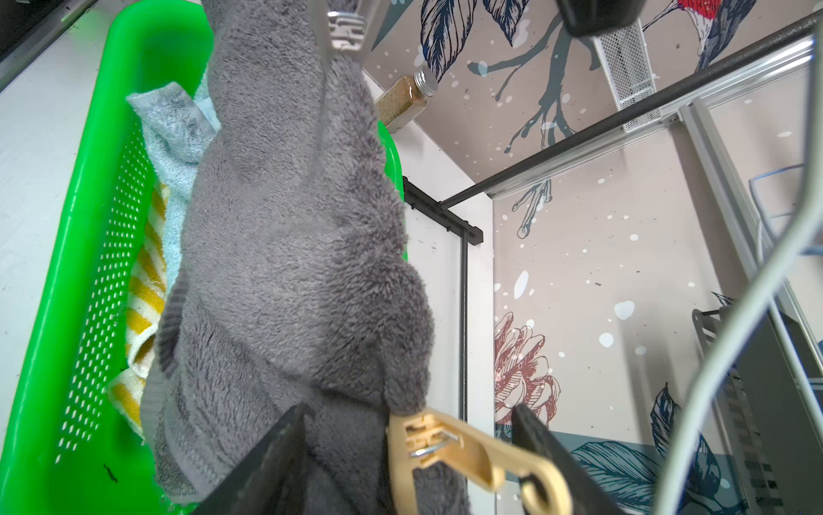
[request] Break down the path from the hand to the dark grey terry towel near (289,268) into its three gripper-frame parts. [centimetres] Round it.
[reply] 4 cm left / 4 cm up / 3 cm forward
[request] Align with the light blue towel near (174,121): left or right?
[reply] left
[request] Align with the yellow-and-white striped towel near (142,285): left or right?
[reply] left
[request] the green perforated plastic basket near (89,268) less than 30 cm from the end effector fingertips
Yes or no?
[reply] yes
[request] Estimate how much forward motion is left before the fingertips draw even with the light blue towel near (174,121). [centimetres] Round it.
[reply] 14 cm
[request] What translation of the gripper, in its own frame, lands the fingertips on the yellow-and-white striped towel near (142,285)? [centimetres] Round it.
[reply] 21 cm left / 3 cm down / 12 cm forward
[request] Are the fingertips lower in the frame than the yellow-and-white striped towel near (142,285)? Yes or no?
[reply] yes
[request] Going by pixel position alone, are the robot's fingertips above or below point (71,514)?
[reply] above
